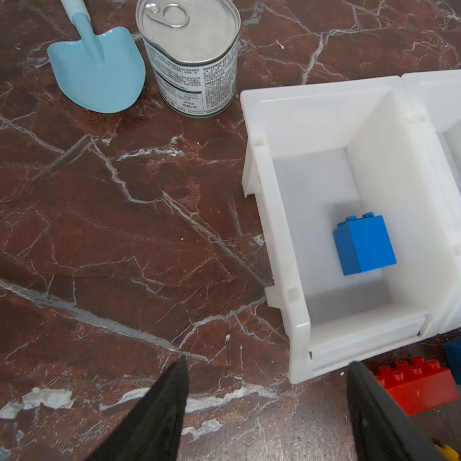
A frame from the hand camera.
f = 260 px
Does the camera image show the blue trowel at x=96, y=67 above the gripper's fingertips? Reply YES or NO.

YES

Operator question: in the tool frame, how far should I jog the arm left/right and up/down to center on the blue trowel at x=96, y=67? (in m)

0.152 m left and 0.105 m up

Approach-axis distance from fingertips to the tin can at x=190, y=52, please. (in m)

roughly 0.165 m

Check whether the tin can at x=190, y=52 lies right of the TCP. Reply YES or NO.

NO

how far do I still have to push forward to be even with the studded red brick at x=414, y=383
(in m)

roughly 0.060 m

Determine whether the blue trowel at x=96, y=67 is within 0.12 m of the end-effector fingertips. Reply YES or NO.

NO

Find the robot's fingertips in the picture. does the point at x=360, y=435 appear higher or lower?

lower

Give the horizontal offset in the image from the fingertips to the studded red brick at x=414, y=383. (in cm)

11.1 cm right

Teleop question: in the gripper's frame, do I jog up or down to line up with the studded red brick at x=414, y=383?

down

